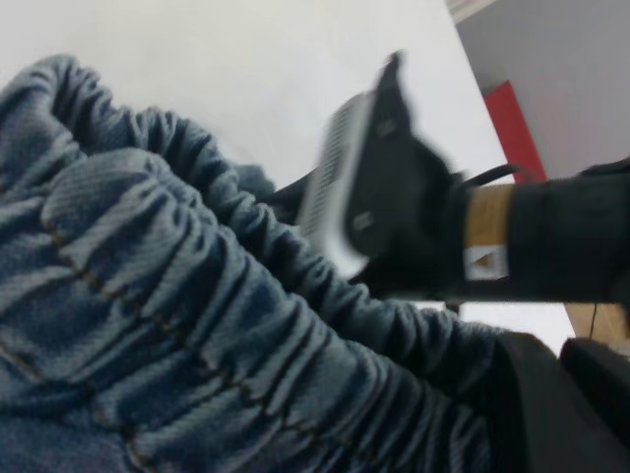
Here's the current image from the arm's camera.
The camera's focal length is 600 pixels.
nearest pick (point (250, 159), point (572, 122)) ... point (250, 159)
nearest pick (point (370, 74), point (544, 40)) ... point (370, 74)
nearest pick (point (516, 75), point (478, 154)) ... point (478, 154)
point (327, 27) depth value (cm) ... 54.3
